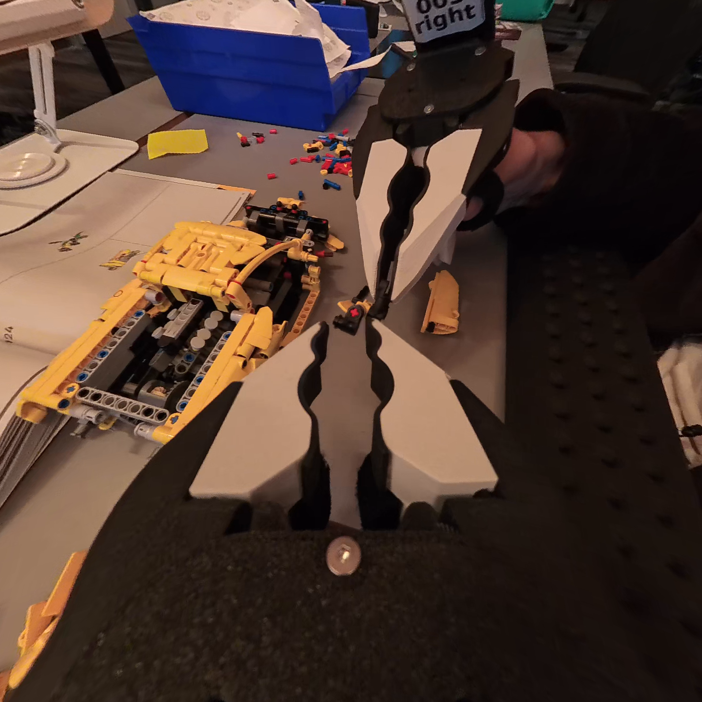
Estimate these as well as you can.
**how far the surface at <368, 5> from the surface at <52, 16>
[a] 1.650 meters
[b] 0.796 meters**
[b] 0.796 meters

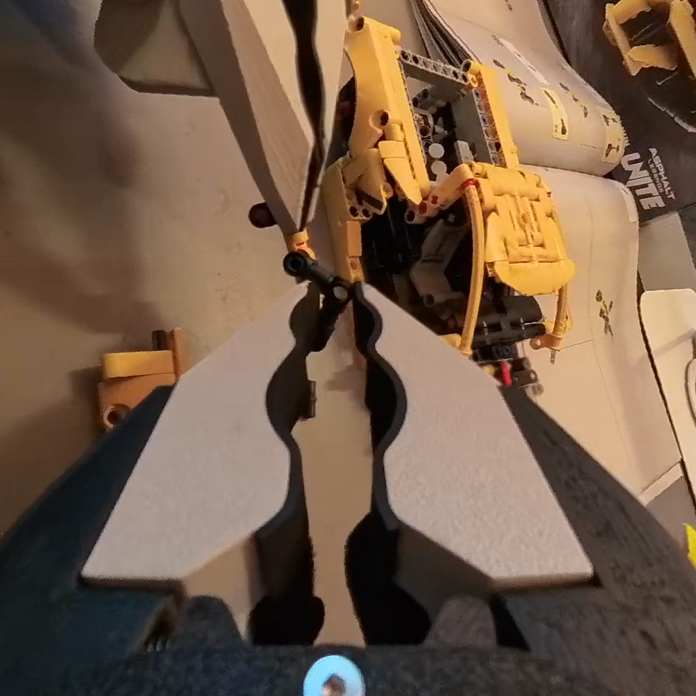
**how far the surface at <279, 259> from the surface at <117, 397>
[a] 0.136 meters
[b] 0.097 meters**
[b] 0.097 meters

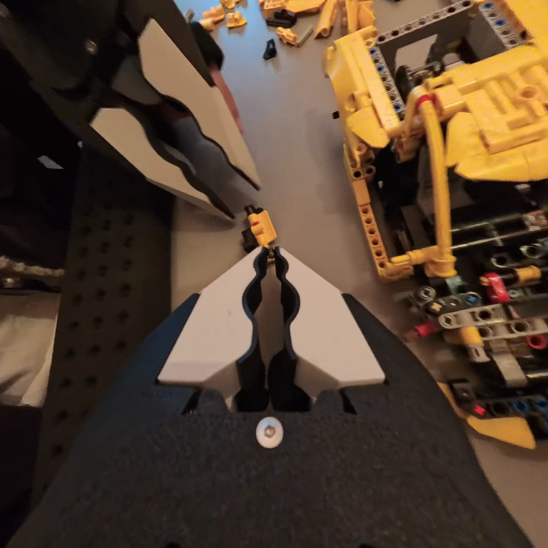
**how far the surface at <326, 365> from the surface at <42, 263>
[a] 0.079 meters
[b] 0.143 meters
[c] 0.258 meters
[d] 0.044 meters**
[c] 0.258 meters

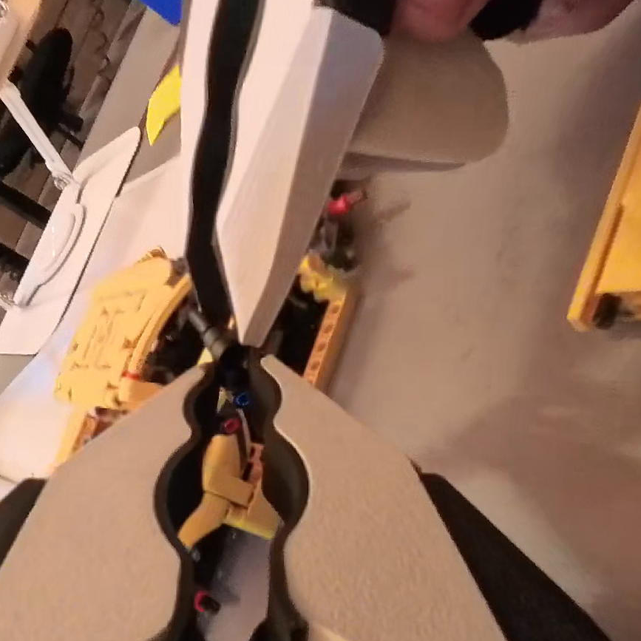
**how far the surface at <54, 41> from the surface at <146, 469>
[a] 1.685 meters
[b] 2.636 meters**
[b] 2.636 meters

